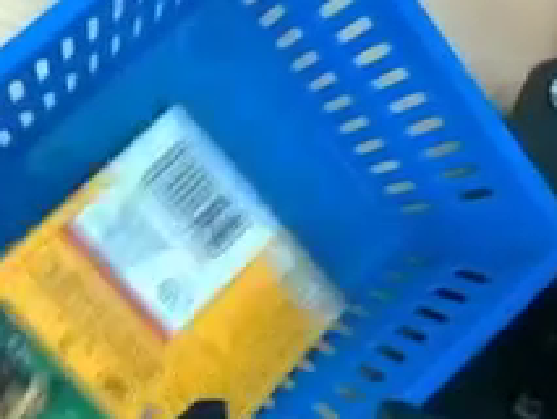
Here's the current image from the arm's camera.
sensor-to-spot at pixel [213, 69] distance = 23.0 centimeters
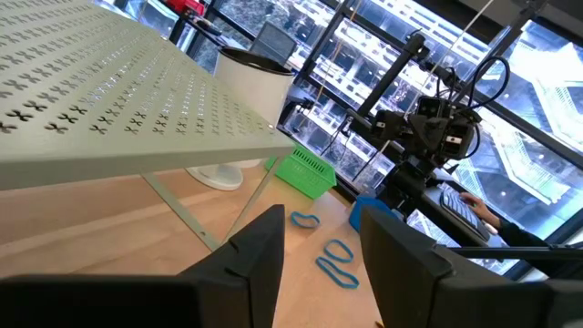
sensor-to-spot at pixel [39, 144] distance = 10.2 centimeters
